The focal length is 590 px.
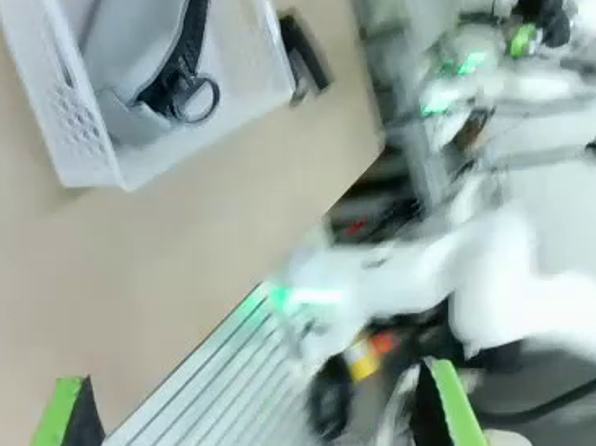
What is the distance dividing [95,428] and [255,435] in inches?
32.08

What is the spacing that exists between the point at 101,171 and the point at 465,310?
600 millimetres

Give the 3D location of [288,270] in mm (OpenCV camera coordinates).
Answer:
(-15, 76, 951)

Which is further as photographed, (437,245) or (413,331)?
(413,331)

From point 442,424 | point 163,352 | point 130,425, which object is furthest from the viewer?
point 130,425

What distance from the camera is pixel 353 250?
100.6cm

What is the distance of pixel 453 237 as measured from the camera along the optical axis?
913 mm

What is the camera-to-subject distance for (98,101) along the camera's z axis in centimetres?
45.5

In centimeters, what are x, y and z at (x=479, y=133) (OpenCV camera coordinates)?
(73.3, -34.8, 226.9)

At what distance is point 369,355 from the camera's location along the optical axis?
3.634 ft

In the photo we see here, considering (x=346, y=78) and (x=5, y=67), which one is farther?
(x=346, y=78)

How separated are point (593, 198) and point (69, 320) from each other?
10.311 ft

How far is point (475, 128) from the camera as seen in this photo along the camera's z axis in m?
2.202

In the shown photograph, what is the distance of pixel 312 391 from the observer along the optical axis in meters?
1.063

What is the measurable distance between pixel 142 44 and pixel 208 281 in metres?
0.245

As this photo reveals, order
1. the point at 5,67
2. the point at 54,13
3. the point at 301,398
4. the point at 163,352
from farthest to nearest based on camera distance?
the point at 301,398 → the point at 163,352 → the point at 5,67 → the point at 54,13

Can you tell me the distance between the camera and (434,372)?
13.1cm

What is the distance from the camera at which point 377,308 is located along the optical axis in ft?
3.213

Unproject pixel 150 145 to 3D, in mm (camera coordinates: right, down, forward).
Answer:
(-124, -66, 482)

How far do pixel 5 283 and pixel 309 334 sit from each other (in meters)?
0.684

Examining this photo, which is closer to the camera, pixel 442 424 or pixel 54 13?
pixel 442 424

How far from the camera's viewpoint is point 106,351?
17.87 inches

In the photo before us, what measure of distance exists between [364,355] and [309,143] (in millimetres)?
485
